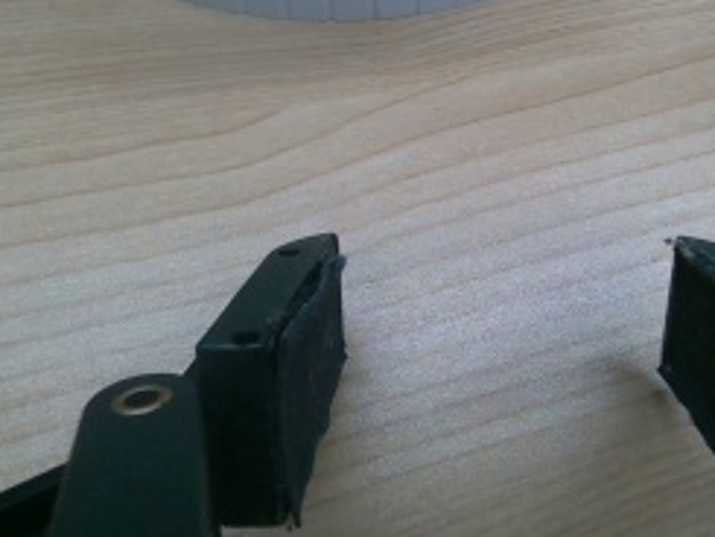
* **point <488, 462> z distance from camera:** 10.0 centimeters
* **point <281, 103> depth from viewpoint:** 13.8 centimeters
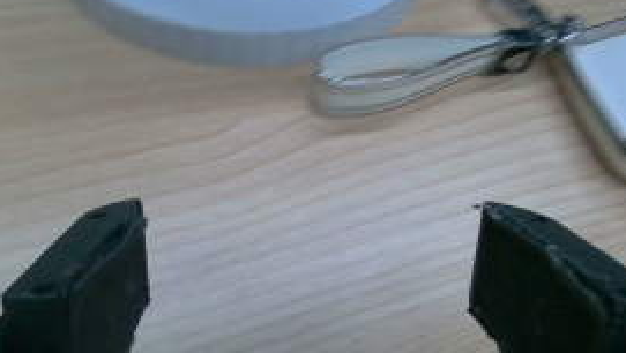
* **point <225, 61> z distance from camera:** 18.8 centimeters
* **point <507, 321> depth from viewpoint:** 9.2 centimeters
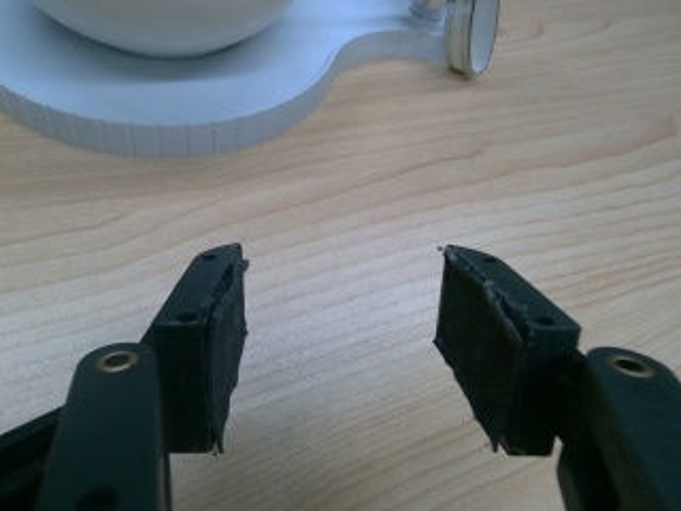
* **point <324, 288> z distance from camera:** 15.7 centimeters
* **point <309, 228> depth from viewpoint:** 17.0 centimeters
